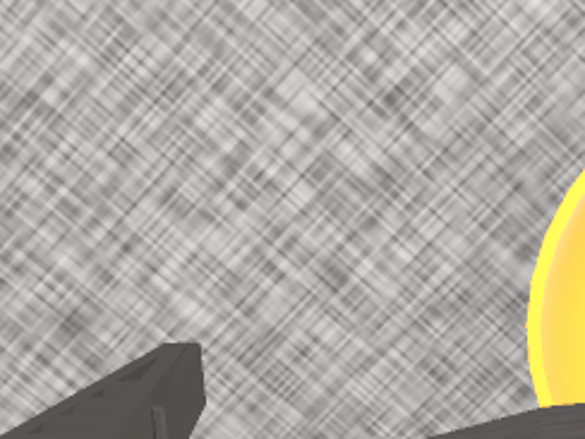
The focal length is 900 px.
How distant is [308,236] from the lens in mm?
222

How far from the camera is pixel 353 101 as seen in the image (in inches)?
8.33

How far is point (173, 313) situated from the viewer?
0.231 meters

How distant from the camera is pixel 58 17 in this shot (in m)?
0.216

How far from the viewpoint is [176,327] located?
0.761 ft
